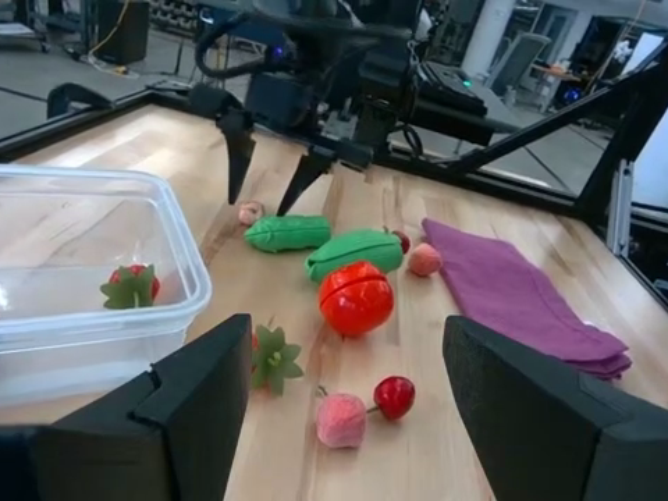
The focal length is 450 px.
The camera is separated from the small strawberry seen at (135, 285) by 28 centimeters.
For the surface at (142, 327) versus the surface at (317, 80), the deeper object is the surface at (317, 80).
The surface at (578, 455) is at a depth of 6 centimeters.
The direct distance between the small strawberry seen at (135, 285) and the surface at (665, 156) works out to 277 centimeters.
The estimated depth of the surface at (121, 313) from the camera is 20 centimeters.
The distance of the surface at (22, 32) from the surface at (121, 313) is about 275 centimeters.
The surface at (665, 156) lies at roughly 234 centimeters from the camera.
